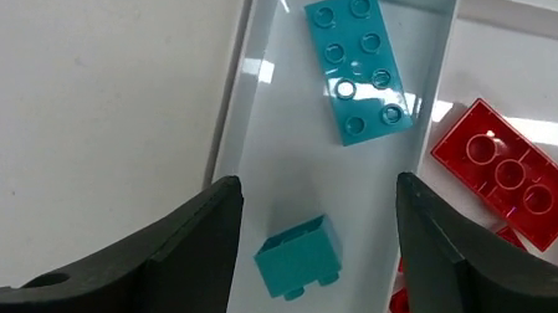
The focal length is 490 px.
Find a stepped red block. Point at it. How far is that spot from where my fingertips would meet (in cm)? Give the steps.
Where the fingertips would meet: at (318, 185), depth ≈ 14.9 cm
Stepped red block: at (508, 173), depth ≈ 20.9 cm
Ahead = object depth - fingertip depth = 20.9 - 14.9 = 6.0 cm
Right of the fingertips ≈ 7.9 cm
Down from the fingertips ≈ 0.3 cm
Straight-line distance = √(ahead² + right² + down²) = √(6.0² + 7.9² + 0.3²) = 9.9 cm
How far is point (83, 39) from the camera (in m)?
0.24
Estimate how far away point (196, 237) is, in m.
0.10
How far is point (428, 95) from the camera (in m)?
0.22
